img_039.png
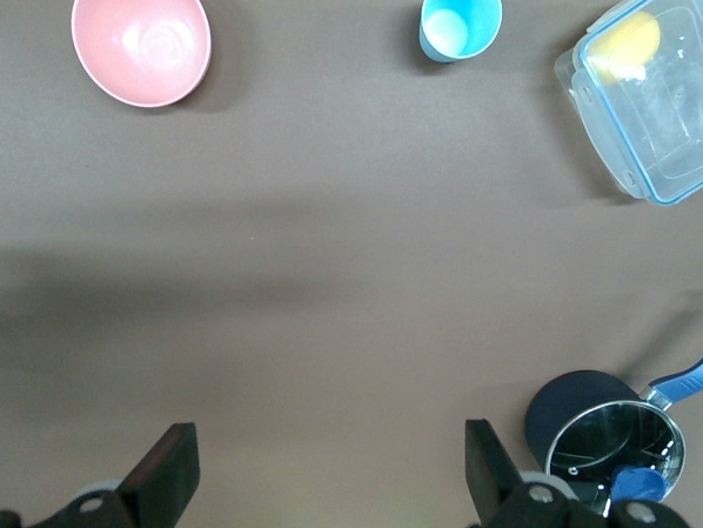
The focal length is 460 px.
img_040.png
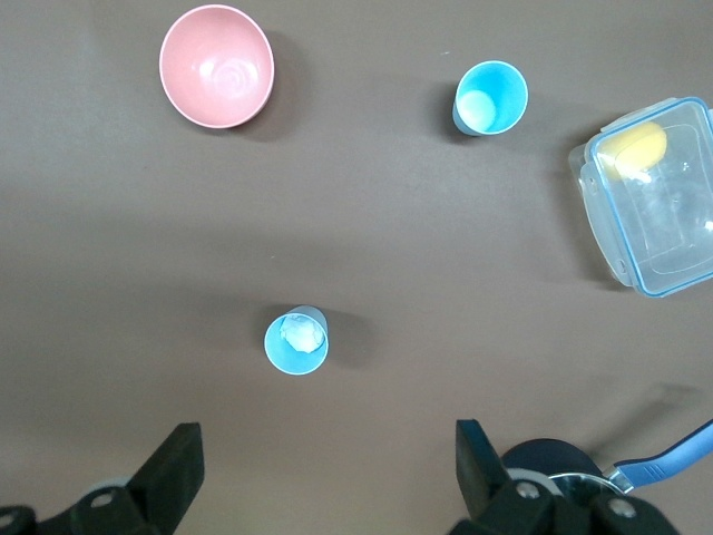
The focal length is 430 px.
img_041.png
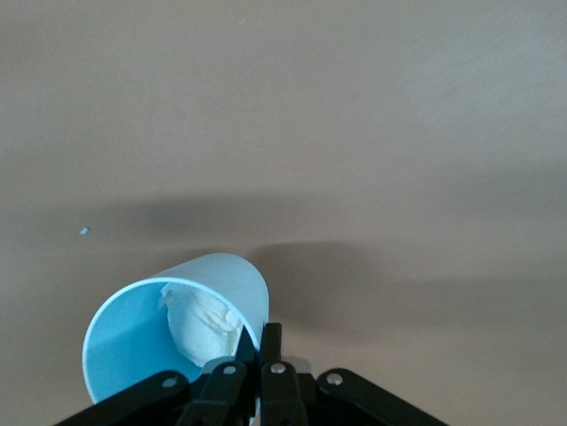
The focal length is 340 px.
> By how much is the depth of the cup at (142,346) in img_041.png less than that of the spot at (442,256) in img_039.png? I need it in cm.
37.7 cm
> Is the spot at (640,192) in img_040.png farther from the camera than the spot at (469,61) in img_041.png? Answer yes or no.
Yes
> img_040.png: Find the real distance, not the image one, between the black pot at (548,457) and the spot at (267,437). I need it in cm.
38.5 cm
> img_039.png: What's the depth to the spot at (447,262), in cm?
56.1 cm
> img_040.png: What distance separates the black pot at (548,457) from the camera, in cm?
55.9 cm
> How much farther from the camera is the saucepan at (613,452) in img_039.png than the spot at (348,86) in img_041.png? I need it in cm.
36.2 cm
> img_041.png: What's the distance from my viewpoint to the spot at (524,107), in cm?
21.1 cm
